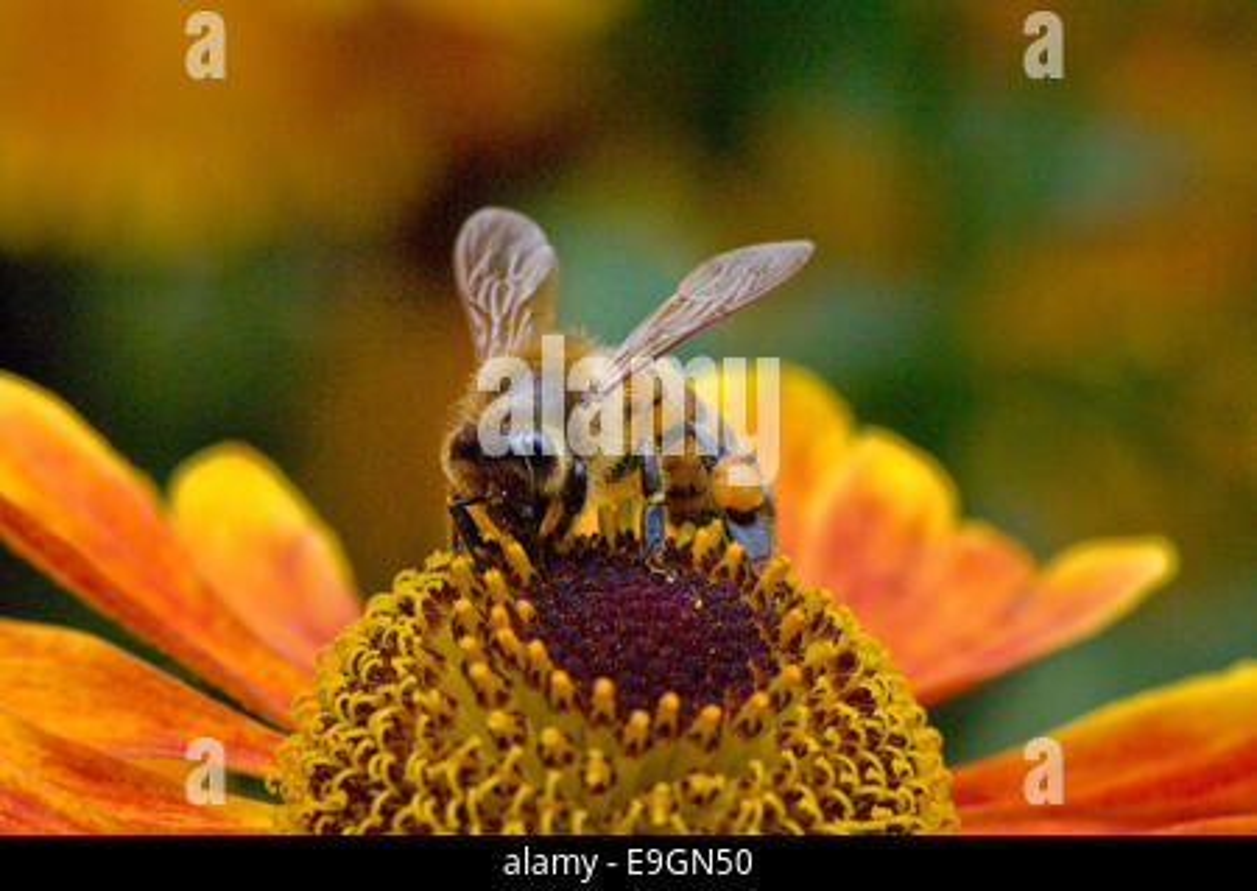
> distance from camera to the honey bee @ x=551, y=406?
Close to 0.070m.
